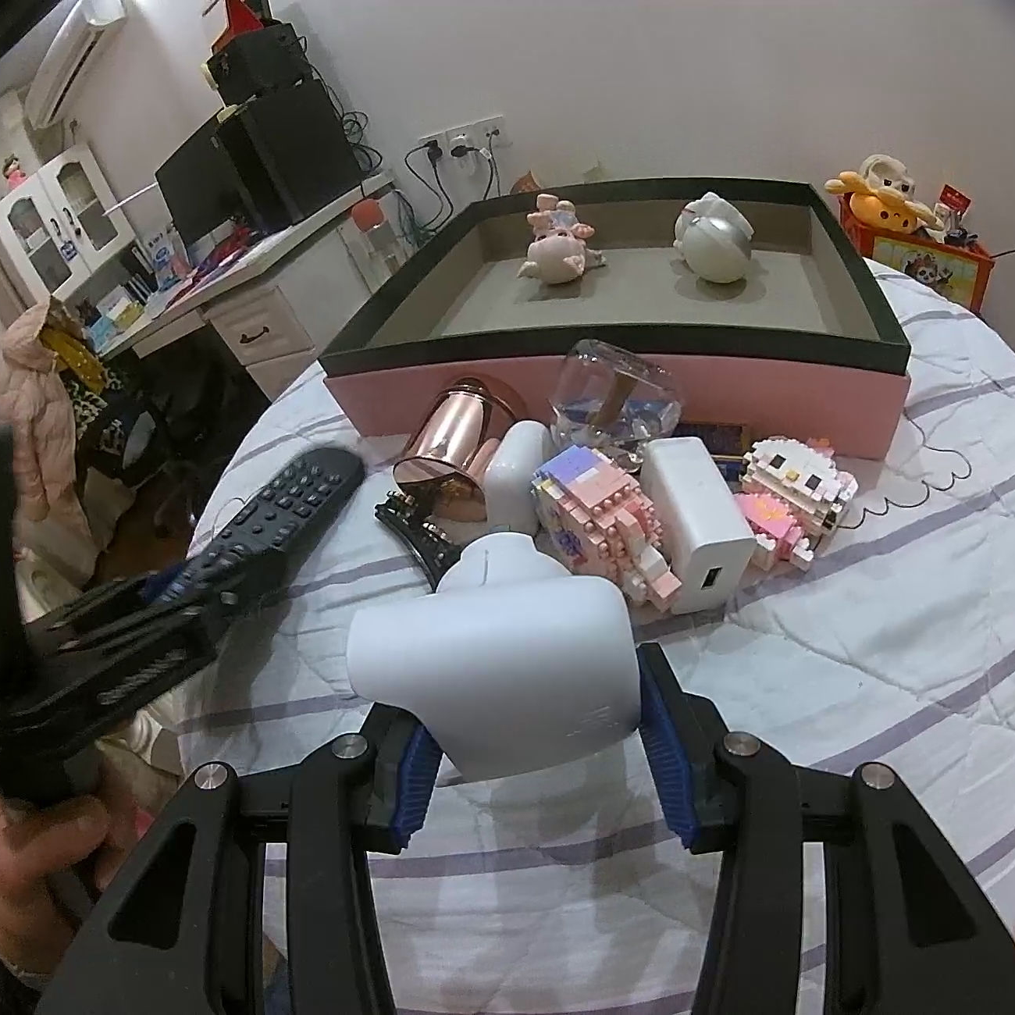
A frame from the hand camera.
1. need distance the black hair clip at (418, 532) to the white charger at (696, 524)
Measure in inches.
4.6 inches
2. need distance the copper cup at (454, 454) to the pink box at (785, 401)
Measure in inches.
5.3 inches
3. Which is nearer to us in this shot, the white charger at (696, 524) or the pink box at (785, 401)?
the white charger
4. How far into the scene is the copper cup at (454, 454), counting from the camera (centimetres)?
18.9 centimetres
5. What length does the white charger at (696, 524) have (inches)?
2.4 inches
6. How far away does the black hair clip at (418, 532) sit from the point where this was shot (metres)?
0.203 metres
